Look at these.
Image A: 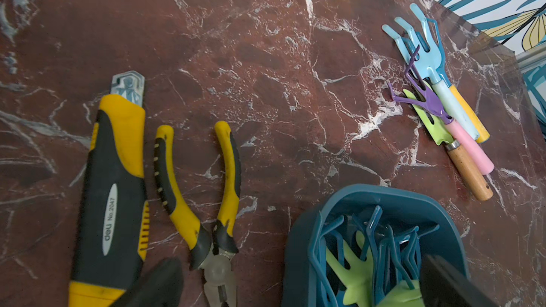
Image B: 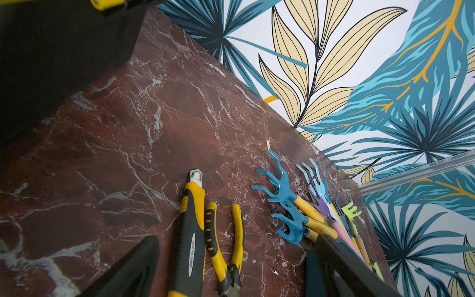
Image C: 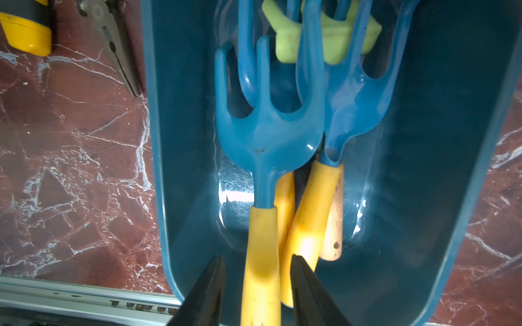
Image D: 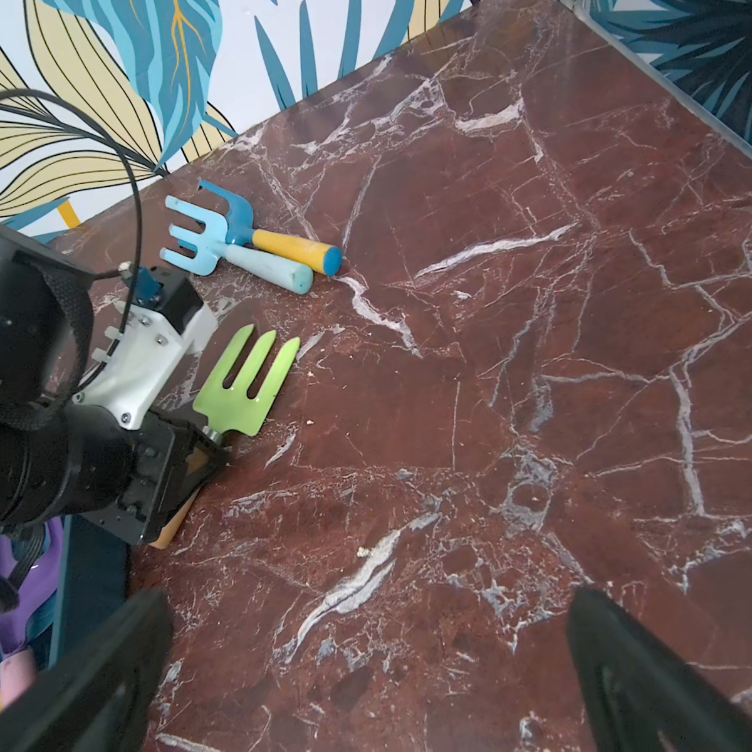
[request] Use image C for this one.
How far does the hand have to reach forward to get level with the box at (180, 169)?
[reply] It's 44 millimeters.
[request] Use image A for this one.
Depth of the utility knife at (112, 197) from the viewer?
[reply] 155 millimeters, roughly.
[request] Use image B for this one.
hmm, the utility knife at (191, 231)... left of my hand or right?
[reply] Easy: left.
